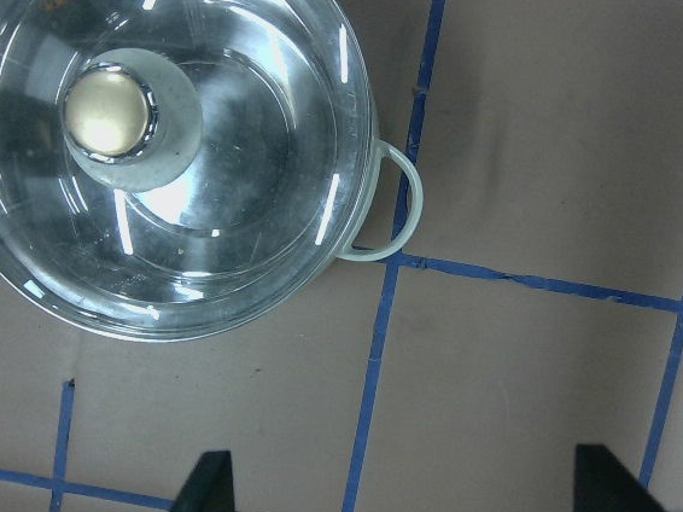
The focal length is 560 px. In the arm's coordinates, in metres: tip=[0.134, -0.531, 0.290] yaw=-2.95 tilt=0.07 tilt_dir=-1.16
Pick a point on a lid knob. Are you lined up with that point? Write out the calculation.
Lid knob: pixel (108, 115)
Spot straight below the gripper: (380, 315)
Error right in the picture ≈ -0.121 m
Error up in the picture ≈ 0.118 m
Picture right, in the arm's axes = (cos(yaw), sin(yaw)) = (cos(-2.95), sin(-2.95)) = (-0.982, -0.190)
Picture up, in the arm's axes = (-sin(yaw), cos(yaw)) = (0.190, -0.982)
Move = error right × picture right + error up × picture up = -0.121 × (-0.982, -0.190) + 0.118 × (0.190, -0.982) = (0.141, -0.093) m
Goal = tip + move = (0.134, -0.531) + (0.141, -0.093) = (0.275, -0.624) m
Length of the move = √(0.141² + (-0.093)²) = 0.169 m
Lined up (within 0.02 m)? 0.169 ≥ 0.02, so no
